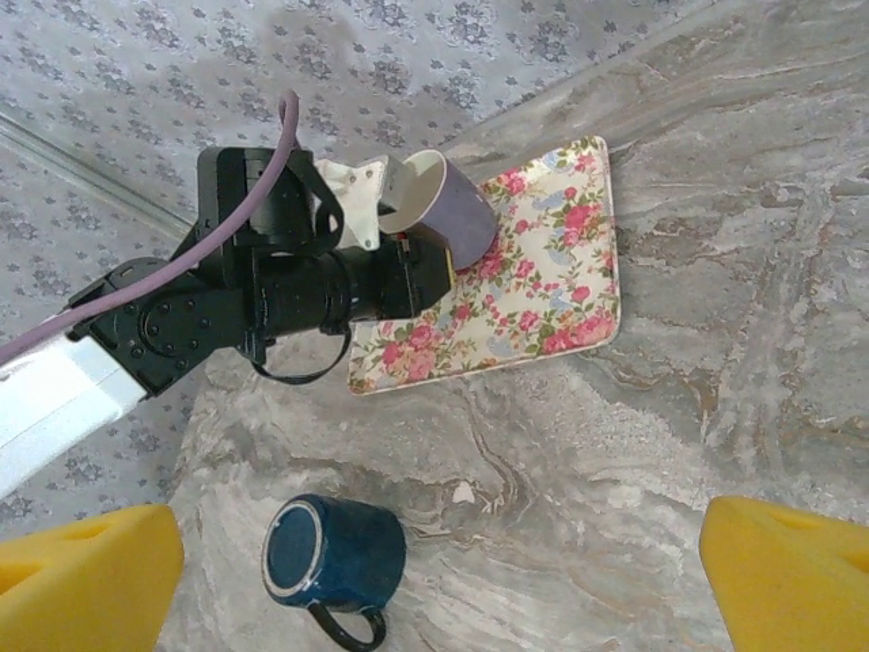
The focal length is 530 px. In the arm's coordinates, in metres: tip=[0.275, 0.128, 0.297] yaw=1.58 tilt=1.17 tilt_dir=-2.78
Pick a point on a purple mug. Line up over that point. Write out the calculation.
Purple mug: pixel (462, 218)
Where the gripper would land: (781, 628)
Gap right in the image ~ -0.134 m
Gap up in the image ~ 0.330 m
Image right, in the arm's axes = (cos(yaw), sin(yaw)) = (cos(1.58), sin(1.58)) = (-0.009, 1.000)
Image up, in the arm's axes = (-sin(yaw), cos(yaw)) = (-1.000, -0.009)
Move = gap right * image right + gap up * image up = -0.134 * (-0.009, 1.000) + 0.330 * (-1.000, -0.009) = (-0.329, -0.137) m
Target = tip + move = (0.275, 0.128) + (-0.329, -0.137) = (-0.054, -0.009) m
Length of the move = sqrt((-0.329)**2 + (-0.137)**2) = 0.356 m
Already lined up (within 0.02 m)? 0.356 >= 0.02, so no
